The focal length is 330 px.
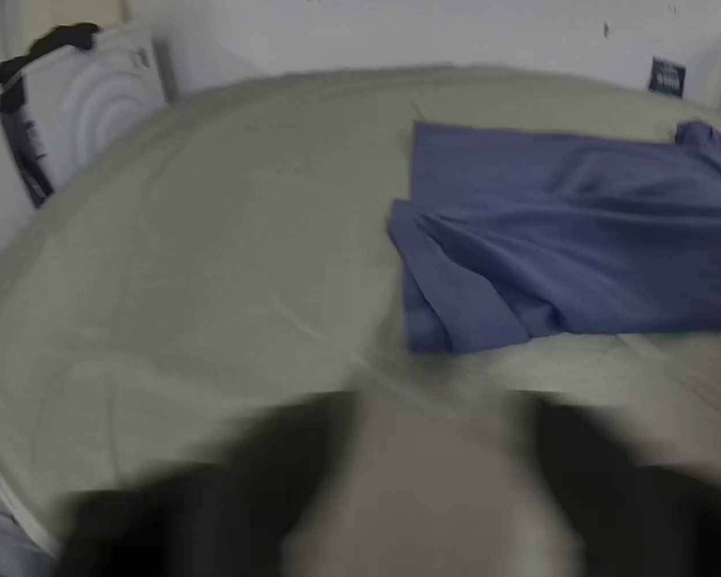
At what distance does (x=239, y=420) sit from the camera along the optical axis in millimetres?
164

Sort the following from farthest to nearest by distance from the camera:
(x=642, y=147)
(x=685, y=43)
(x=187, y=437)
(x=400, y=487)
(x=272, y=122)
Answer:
(x=685, y=43)
(x=272, y=122)
(x=642, y=147)
(x=187, y=437)
(x=400, y=487)

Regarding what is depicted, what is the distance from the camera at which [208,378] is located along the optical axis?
182 millimetres

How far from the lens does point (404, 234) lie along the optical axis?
21.2 centimetres

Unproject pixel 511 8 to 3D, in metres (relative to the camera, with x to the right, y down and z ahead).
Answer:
(0.407, -0.844, 0.652)

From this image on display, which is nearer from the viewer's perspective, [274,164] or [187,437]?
[187,437]

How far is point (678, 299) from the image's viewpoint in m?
0.143

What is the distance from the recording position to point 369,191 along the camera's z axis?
0.832ft

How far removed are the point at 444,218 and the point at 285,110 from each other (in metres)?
0.306

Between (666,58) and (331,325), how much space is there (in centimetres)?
142.2

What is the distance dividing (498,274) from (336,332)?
9.8 cm

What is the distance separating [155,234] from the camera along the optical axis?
0.885 feet

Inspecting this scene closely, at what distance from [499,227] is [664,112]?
0.496 m

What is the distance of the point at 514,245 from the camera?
179mm

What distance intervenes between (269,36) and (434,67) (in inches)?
28.64

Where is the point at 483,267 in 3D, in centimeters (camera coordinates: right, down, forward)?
(7.1, -1.2, 17.8)

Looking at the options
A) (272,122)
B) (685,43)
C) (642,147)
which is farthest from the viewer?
(685,43)

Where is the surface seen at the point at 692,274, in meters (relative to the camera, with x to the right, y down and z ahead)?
(0.235, -0.003, 0.149)

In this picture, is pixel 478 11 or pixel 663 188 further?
pixel 478 11

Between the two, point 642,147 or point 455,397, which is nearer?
point 455,397

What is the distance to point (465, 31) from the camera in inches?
29.42

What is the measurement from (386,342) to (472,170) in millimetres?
164

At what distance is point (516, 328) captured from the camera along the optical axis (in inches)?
6.14
